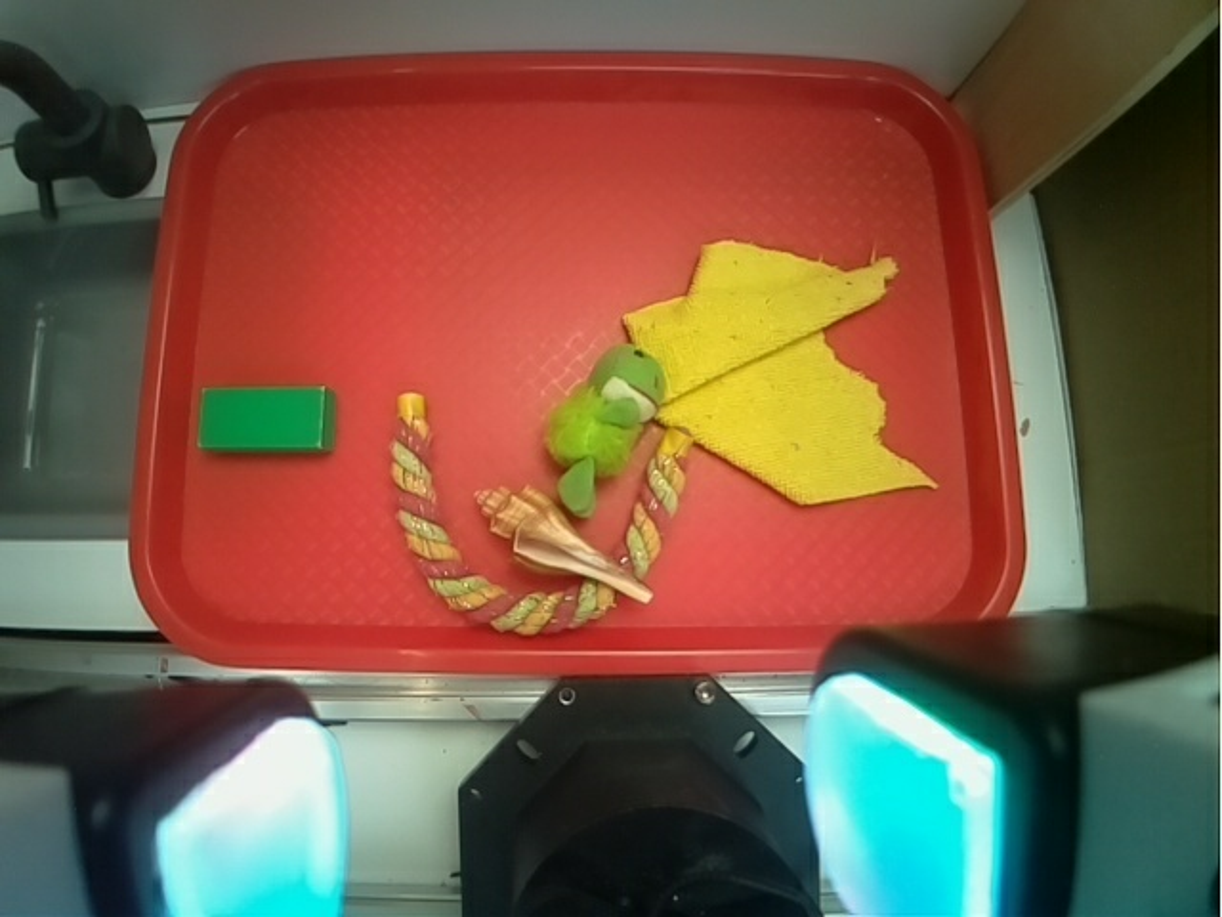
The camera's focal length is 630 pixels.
* **breadth of the small matte dark-green brick-shaped block:** 0.031 metres
* **the small matte dark-green brick-shaped block at (270, 419)–the red plastic tray at (575, 134) distance:** 0.204 metres
* **the small matte dark-green brick-shaped block tip-to-tip length:** 0.064 metres
